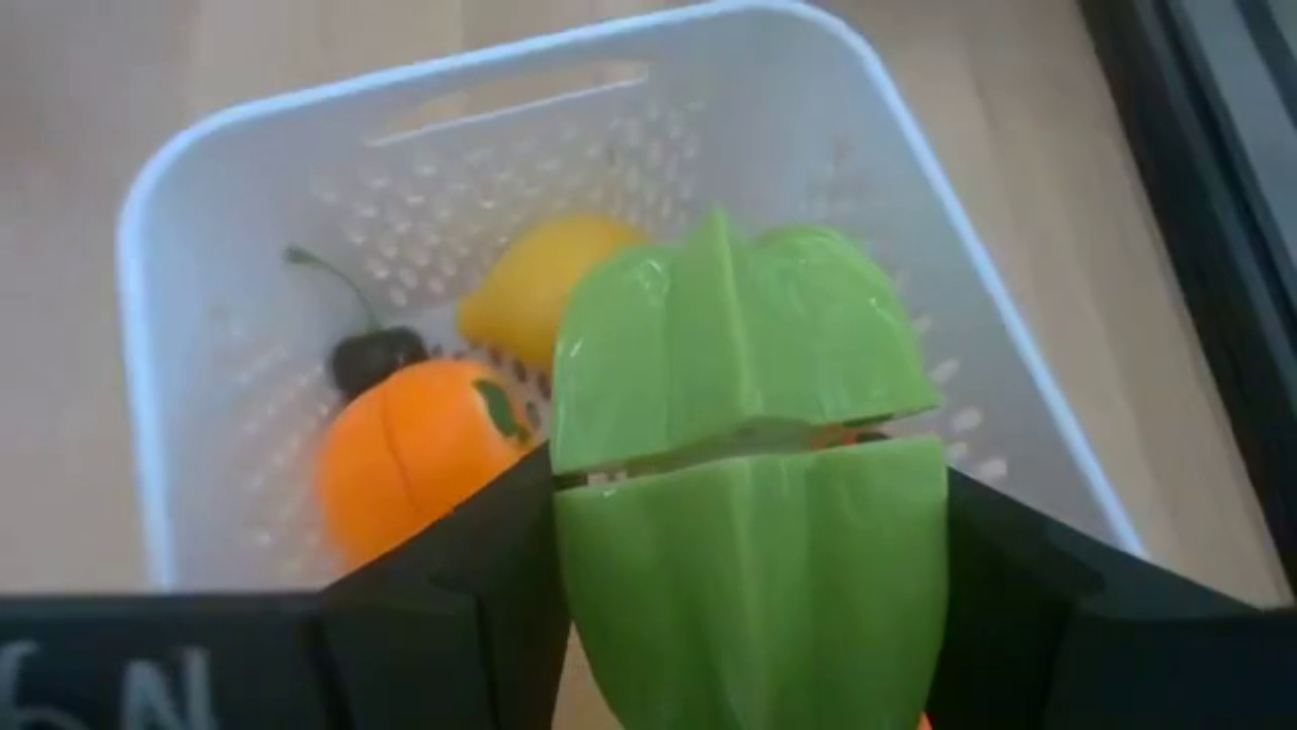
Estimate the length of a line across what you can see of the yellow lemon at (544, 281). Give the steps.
Real span ≈ 4.2 cm
Edge pixels: (496, 348), (592, 215)
Apparent span = √((592 − 496)² + (348 − 215)²) = 164 px
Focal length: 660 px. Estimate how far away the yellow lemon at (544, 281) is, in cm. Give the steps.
Distance = focal length × real span / apparent span = 660 × 4.2 / 164 = 16.9 cm
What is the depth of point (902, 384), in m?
0.081
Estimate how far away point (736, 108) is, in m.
0.153
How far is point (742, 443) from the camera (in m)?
0.077
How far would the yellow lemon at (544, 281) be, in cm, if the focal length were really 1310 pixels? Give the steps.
Distance = focal length × real span / apparent span = 1310 × 4.2 / 164 = 33.5 cm
